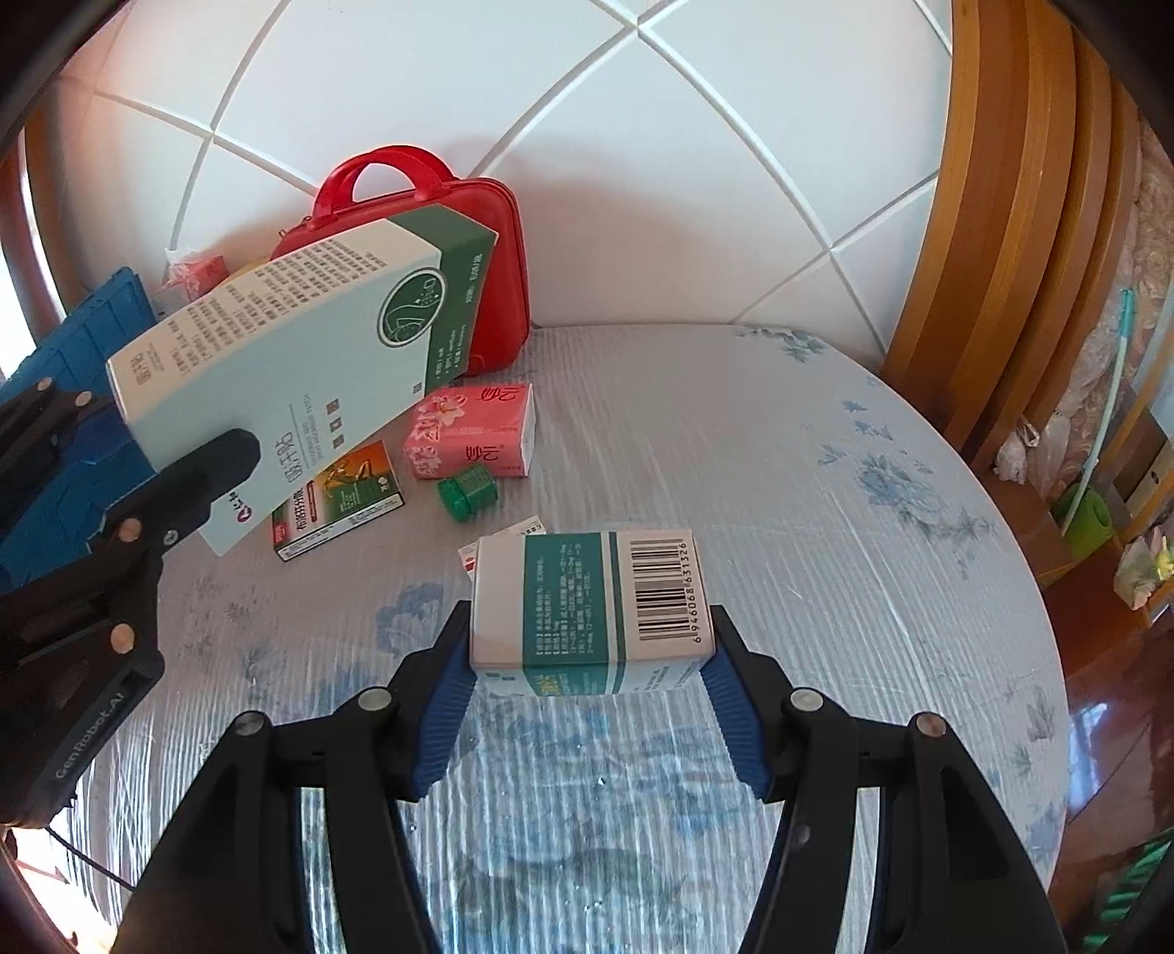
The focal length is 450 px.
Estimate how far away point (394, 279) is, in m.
0.119
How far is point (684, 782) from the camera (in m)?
0.249
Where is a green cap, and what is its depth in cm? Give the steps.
Position in the image: (470, 492)
Edge pixels: (443, 505), (494, 479)
Apparent size = √((494 - 443)² + (505 - 479)²) = 57 px
True size ≈ 4.9 cm
Depth = focal length · true size / apparent size = 450 · 4.9 / 57 = 38.7 cm
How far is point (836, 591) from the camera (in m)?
0.334
